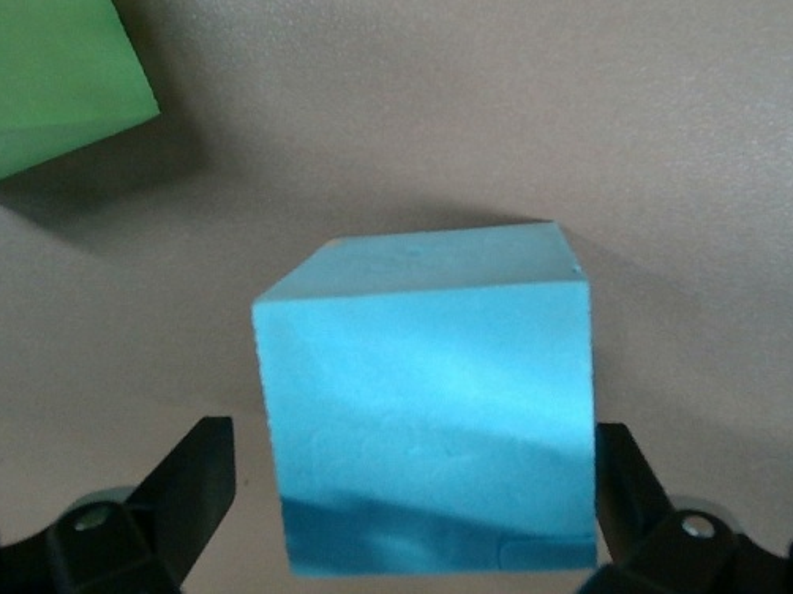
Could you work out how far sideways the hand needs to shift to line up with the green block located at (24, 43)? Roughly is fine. left 8 cm
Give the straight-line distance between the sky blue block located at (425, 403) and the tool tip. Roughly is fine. 6 cm
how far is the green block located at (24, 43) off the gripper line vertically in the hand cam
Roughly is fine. up 10 cm
